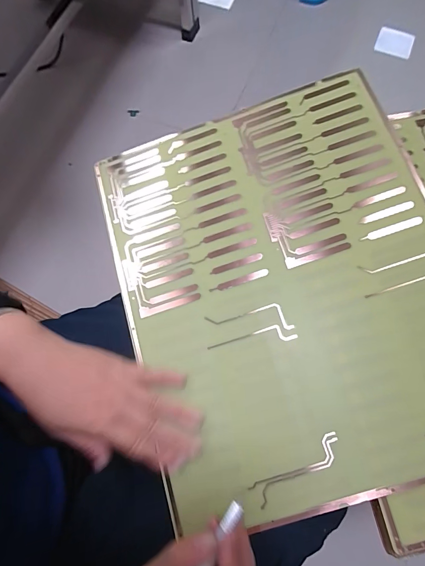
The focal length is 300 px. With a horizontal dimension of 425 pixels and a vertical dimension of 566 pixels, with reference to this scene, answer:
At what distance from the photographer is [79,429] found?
24.9 cm

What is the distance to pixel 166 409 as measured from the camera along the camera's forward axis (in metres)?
0.261

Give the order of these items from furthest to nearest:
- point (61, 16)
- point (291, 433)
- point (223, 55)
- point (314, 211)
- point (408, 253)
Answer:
point (223, 55) → point (61, 16) → point (314, 211) → point (408, 253) → point (291, 433)

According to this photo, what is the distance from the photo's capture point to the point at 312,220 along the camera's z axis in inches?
13.03

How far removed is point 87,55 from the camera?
1.287m

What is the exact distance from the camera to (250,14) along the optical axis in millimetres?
1394

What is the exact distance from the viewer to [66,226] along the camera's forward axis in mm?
1132

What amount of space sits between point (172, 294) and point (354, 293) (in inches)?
7.20

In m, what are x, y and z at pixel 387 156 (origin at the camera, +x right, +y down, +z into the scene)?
(0.186, -0.124, 0.342)

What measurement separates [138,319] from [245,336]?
0.115 metres

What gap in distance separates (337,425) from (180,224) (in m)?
0.263

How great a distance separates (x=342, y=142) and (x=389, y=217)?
0.103m

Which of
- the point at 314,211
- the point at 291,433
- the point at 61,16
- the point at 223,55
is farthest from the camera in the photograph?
the point at 223,55

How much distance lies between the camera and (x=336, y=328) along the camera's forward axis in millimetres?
274

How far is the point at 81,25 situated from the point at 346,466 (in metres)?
1.556

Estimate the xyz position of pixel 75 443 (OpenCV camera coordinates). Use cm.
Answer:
(-12.2, 14.5, 25.3)

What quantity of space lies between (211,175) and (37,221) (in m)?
0.916

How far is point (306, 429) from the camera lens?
23.9 cm

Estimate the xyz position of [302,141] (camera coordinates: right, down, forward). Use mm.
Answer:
(104, -149, 377)

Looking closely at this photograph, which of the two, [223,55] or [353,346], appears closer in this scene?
[353,346]

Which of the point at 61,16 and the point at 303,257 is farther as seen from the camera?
the point at 61,16

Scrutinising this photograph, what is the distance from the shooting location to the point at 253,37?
1.319 m

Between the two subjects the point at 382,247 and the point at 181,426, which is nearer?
the point at 181,426
